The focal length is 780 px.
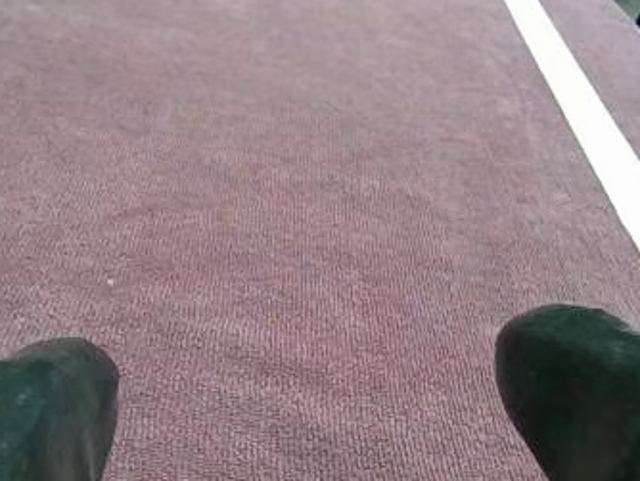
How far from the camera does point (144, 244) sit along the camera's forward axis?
253 mm

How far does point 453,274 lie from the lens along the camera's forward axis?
0.928 feet

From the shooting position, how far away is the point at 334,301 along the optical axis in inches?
9.89

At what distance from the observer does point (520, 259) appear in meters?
0.305

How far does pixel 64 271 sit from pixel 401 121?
0.205 metres

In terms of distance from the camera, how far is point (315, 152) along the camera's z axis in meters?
0.337

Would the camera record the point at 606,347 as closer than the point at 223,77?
Yes

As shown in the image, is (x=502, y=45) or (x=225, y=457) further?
(x=502, y=45)

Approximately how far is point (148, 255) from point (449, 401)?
4.09 inches

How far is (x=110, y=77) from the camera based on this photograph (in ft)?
1.148

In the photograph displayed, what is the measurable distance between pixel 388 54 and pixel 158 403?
31.6 centimetres

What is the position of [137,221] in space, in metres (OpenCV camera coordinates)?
(-0.062, -0.007, 0.262)

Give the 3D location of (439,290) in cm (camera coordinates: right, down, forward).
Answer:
(4.1, 1.7, 27.2)

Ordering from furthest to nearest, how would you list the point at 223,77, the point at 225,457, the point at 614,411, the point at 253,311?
the point at 223,77, the point at 253,311, the point at 225,457, the point at 614,411

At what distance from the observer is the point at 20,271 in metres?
0.226

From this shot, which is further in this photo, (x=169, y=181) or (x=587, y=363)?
(x=169, y=181)

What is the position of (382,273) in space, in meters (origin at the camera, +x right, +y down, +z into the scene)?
(0.021, 0.011, 0.271)

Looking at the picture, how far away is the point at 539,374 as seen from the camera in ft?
0.324

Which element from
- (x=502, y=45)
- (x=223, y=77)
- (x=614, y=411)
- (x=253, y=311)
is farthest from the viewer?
(x=502, y=45)

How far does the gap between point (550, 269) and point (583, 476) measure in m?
0.225

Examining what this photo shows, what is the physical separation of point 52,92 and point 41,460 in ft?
0.926

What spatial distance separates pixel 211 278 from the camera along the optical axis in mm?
246

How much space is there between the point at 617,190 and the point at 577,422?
0.320 metres
